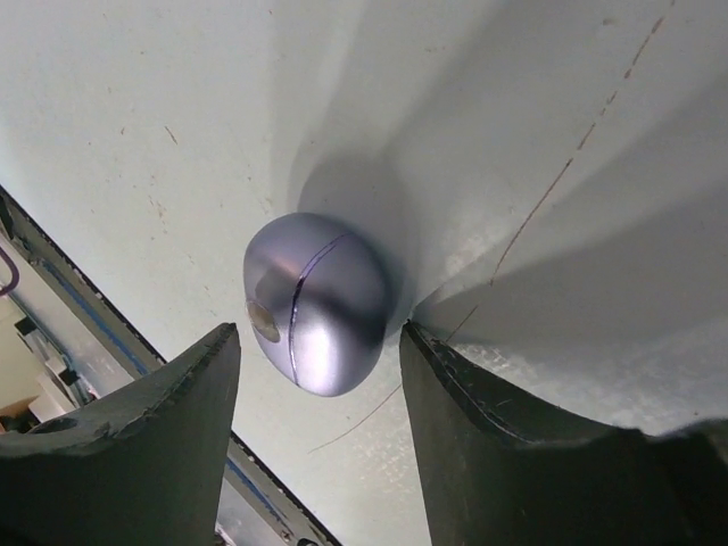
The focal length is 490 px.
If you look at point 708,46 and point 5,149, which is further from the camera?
point 5,149

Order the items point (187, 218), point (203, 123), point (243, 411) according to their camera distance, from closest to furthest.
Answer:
point (203, 123) < point (187, 218) < point (243, 411)

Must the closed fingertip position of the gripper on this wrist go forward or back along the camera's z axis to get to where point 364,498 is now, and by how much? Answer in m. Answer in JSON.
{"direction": "forward", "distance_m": 0.114}

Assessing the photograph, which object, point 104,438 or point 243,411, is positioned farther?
point 243,411

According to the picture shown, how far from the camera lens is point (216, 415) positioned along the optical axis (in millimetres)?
109

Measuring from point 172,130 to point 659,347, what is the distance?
0.519 ft

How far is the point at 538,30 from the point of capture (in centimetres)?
8.2

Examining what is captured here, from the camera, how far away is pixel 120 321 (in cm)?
38.5

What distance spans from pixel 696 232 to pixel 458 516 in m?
0.063

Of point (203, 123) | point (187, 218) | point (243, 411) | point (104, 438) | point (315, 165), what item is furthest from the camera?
point (243, 411)

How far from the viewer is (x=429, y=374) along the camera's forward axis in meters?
0.109

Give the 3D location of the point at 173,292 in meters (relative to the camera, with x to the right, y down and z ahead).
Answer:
(-0.108, 0.011, 0.268)

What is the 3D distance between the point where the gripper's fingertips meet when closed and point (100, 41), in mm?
129

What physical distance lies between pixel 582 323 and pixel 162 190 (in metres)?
0.168

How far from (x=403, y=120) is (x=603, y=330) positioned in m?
0.062

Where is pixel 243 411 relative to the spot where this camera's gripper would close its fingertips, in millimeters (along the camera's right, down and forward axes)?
(-64, 71, 160)

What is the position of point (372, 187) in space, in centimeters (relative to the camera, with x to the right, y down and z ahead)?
(0.2, -2.2, 12.5)

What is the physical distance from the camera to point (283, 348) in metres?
0.142

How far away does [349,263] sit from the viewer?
0.134 meters

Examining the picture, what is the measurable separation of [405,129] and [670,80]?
0.162ft

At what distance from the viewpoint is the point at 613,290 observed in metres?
0.101

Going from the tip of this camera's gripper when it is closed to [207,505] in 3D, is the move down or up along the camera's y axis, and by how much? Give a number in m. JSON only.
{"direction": "down", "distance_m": 0.031}

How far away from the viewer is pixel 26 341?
815 millimetres

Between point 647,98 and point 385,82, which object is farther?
point 385,82

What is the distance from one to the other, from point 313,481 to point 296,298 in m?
0.214

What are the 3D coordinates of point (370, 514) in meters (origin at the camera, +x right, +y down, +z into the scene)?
(0.003, 0.134, 0.272)

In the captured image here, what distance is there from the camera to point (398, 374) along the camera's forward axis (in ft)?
0.554
